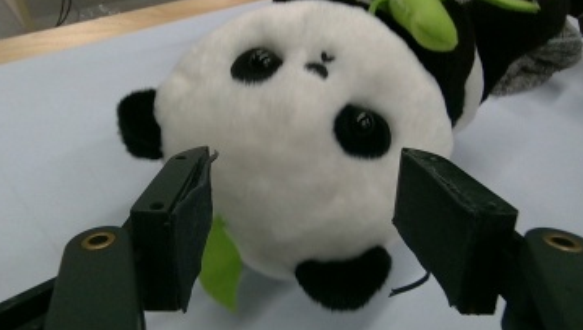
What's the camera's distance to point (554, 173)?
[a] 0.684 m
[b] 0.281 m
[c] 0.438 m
b
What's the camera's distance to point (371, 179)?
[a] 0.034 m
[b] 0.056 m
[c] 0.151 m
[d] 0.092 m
c
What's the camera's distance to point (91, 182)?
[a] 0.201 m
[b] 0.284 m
a
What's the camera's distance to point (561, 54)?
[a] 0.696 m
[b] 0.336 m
b
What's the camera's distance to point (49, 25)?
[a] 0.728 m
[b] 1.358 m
b
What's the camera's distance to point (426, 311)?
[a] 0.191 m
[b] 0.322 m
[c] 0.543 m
a
